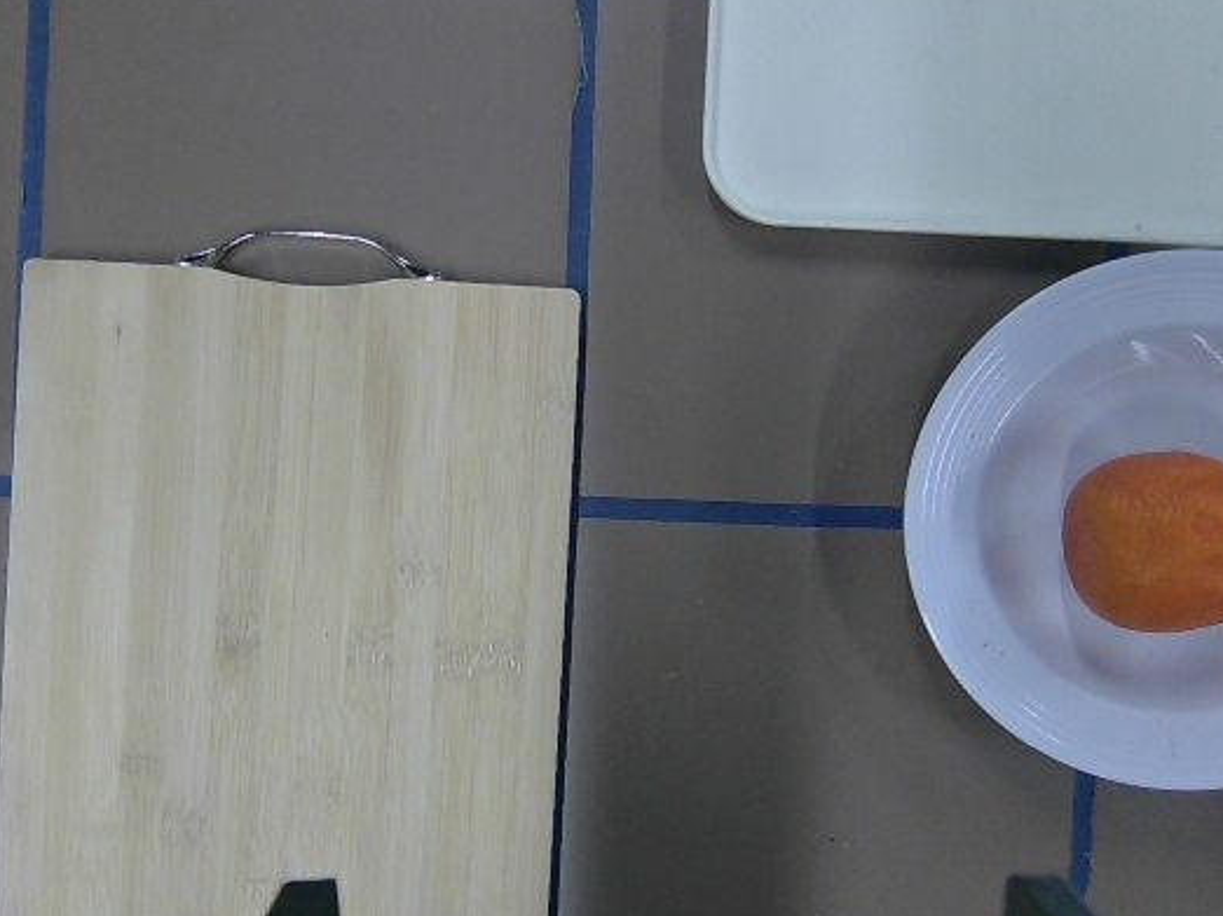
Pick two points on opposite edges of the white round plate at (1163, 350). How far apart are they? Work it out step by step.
Real span ≈ 21.8 cm
Opposite edges: (1112, 263), (1112, 778)
Apparent span = 778 - 263 = 515 px
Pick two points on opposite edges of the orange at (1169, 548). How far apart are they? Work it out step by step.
Real span ≈ 7.4 cm
Opposite edges: (1169, 453), (1169, 631)
Apparent span = 631 - 453 = 178 px
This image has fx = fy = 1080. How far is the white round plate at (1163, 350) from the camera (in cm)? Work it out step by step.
Depth = focal length × real span / apparent span = 1080 × 21.8 / 515 = 45.7 cm
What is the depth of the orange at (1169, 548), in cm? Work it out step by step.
Depth = focal length × real span / apparent span = 1080 × 7.4 / 178 = 44.9 cm
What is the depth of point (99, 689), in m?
0.471
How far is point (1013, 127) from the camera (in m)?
0.482
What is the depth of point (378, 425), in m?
0.464
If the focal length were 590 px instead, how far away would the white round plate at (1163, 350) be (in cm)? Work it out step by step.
Depth = focal length × real span / apparent span = 590 × 21.8 / 515 = 25.0 cm
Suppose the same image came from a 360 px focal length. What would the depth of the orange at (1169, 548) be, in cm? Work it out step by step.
Depth = focal length × real span / apparent span = 360 × 7.4 / 178 = 15.0 cm
